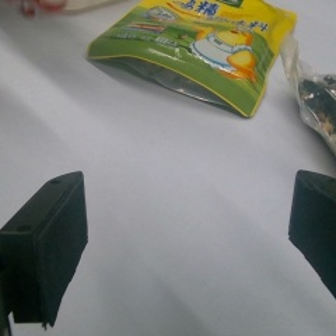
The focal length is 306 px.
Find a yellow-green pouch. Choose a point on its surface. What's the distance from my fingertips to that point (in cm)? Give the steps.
Where the fingertips would meet: at (185, 185), depth ≈ 11.2 cm
Yellow-green pouch: at (195, 48), depth ≈ 23.8 cm
Forward = object depth − fingertip depth = 23.8 − 11.2 = 12.6 cm
Right of the fingertips ≈ 1.7 cm
Down from the fingertips ≈ -10.0 cm
Distance = √(forward² + right² + down²) = √(12.6² + 1.7² + (-10.0)²) = 16.2 cm
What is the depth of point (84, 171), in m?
0.184
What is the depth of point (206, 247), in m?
0.160
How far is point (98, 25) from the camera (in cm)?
29.6
